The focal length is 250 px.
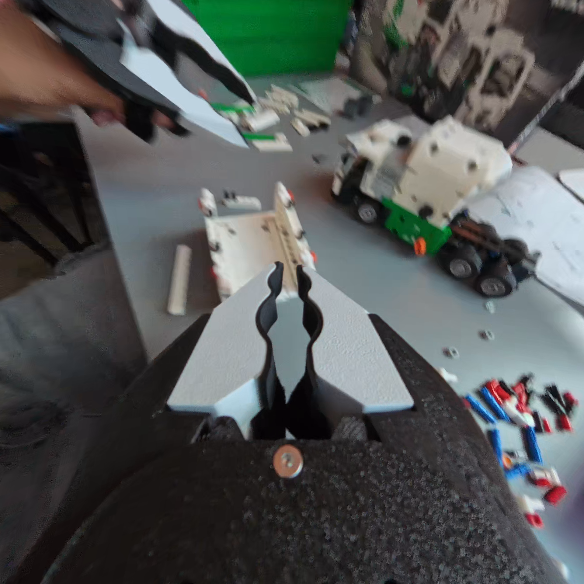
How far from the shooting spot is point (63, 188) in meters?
1.223

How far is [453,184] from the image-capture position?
0.199 metres

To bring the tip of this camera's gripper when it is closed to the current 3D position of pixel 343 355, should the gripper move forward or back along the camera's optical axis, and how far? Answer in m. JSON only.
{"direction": "back", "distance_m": 0.074}

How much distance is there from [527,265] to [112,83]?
0.362 metres

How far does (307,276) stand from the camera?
121 millimetres

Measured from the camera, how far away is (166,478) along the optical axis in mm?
47

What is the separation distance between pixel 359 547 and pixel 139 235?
0.274 metres

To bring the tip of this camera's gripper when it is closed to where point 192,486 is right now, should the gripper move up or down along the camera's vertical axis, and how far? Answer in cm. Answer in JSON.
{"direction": "down", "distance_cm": 5.2}

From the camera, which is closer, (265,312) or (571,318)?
(265,312)

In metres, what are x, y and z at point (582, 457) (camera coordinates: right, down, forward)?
(0.209, 0.119, 0.176)

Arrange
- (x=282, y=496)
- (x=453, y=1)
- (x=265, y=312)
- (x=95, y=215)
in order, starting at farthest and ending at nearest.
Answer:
(x=95, y=215) → (x=453, y=1) → (x=265, y=312) → (x=282, y=496)

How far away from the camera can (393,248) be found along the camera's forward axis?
0.267m

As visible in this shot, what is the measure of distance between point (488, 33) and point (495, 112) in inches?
3.82

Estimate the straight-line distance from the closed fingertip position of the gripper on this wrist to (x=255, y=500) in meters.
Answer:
0.120

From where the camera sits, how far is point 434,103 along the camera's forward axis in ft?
1.361

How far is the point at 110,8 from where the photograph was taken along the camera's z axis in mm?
159

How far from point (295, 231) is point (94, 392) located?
0.303 meters

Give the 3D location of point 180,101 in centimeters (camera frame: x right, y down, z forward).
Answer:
(-8.7, -14.9, 19.1)

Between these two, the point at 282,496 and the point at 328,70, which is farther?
the point at 328,70

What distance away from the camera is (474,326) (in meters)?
0.226

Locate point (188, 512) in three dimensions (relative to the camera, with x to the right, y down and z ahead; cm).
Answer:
(-1.8, 3.9, 4.3)

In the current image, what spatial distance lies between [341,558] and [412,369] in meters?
0.048

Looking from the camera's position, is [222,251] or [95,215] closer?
[222,251]

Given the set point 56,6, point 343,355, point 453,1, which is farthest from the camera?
point 453,1

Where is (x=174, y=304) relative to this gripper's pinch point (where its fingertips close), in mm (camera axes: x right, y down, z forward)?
(-95, 25, 48)

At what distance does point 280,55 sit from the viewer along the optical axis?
46.4cm

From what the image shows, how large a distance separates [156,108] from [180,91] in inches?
0.96
